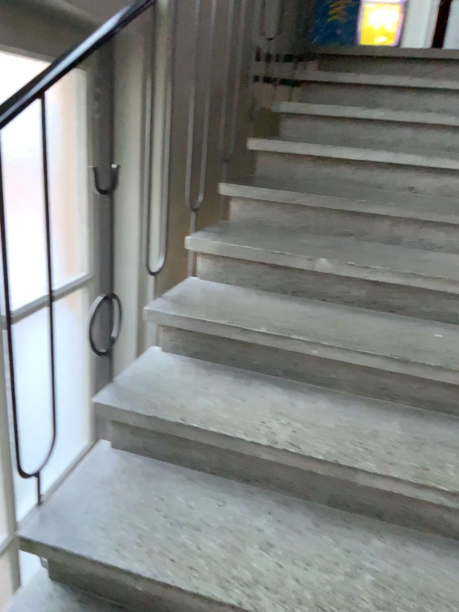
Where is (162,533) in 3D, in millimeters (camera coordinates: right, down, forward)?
(-152, 538, 1167)

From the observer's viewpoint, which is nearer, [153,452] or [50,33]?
[153,452]

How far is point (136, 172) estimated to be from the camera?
7.11 ft

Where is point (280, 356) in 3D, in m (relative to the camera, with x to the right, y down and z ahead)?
(0.15, 0.17, 1.54)

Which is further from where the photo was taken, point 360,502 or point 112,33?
point 112,33

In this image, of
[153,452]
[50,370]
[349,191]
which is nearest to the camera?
[153,452]

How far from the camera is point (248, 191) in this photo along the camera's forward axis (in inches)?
81.1

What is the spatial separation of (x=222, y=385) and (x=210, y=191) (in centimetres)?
178

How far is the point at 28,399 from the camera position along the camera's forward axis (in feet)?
5.71

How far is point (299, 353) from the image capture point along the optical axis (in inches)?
59.1

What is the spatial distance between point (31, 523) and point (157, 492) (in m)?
0.30

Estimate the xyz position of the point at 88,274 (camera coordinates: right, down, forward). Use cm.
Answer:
(-42, -7, 153)

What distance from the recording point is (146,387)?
4.75 ft

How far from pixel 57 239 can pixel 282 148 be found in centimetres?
106

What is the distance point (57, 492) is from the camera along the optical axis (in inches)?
50.3

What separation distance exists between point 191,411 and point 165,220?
50.8 inches

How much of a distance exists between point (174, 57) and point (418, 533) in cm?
201

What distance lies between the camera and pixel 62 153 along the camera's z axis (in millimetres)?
2102

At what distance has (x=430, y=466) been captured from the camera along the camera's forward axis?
1.22m

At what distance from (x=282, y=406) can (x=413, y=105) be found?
1721 mm

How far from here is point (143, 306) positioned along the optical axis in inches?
91.6

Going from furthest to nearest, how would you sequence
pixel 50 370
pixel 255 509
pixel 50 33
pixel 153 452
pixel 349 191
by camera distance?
pixel 349 191 > pixel 50 370 > pixel 50 33 > pixel 153 452 > pixel 255 509
